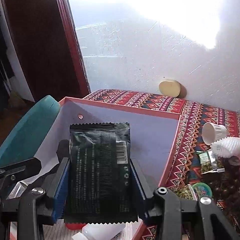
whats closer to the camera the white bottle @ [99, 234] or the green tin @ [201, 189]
The white bottle
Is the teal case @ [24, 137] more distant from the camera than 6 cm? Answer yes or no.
Yes
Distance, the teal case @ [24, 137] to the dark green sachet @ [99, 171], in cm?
Approx. 8.8 cm
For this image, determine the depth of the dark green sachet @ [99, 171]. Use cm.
Approx. 10.4 cm
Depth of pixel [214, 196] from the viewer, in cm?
Approx. 25.1 cm
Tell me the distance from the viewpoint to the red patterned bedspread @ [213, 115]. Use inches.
Approx. 17.8 in
